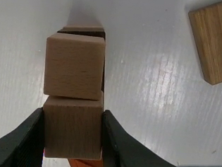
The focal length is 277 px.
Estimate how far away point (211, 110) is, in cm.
23.7
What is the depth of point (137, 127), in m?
0.243
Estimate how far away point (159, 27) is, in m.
0.221
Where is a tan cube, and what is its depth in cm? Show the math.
Pixel: (73, 137)
Endpoints: (73, 99), (73, 158)
Apparent size = 158 - 99 = 59 px
Actual size ≈ 3.0 cm
Depth = focal length * actual size / apparent size = 277 * 3.0 / 59 = 14.1 cm
